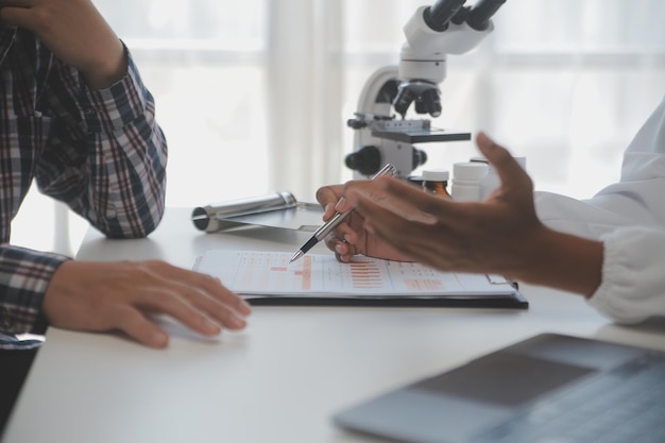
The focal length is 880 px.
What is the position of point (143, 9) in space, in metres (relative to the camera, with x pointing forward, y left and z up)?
(2.60, 0.56, 0.63)

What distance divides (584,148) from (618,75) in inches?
10.0

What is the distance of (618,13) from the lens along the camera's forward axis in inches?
110

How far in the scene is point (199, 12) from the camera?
103 inches

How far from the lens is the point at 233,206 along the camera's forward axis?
1440 millimetres

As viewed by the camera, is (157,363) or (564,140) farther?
(564,140)

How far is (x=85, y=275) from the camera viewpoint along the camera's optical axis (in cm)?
94

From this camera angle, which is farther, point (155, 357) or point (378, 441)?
point (155, 357)

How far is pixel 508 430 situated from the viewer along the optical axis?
61cm

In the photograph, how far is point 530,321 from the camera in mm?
957

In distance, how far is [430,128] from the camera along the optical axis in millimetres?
1688

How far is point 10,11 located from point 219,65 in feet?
4.58

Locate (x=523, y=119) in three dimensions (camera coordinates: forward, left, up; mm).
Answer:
(2818, -610, 326)

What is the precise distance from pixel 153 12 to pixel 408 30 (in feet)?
3.99

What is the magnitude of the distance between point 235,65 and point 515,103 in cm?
89

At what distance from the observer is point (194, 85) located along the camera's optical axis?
267 centimetres

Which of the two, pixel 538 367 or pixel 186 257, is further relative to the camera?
pixel 186 257

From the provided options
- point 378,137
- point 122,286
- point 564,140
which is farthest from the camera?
point 564,140

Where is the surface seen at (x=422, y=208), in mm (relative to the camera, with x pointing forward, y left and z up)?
(809, -82, 12)

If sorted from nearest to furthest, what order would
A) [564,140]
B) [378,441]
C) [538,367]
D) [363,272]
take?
1. [378,441]
2. [538,367]
3. [363,272]
4. [564,140]

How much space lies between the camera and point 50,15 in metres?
1.30

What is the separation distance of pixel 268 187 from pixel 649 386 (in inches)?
82.4

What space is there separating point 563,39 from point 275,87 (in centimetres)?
93
